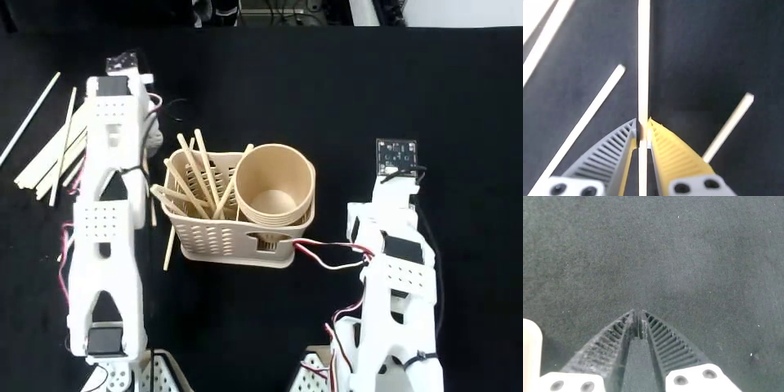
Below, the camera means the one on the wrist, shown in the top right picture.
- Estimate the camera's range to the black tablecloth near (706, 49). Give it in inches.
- 5.2 inches.
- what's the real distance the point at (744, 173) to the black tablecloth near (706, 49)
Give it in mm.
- 118 millimetres.
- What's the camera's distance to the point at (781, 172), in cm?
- 16.8 centimetres.
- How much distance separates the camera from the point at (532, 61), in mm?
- 131 millimetres.
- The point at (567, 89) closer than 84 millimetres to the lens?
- No.
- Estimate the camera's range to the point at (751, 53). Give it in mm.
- 133 millimetres.
